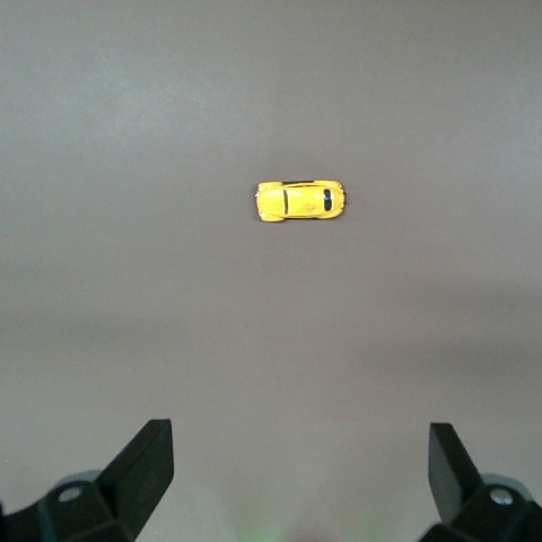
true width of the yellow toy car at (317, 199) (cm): 4.4
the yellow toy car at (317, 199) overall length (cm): 10.7
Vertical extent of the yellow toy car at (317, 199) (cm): 3.9
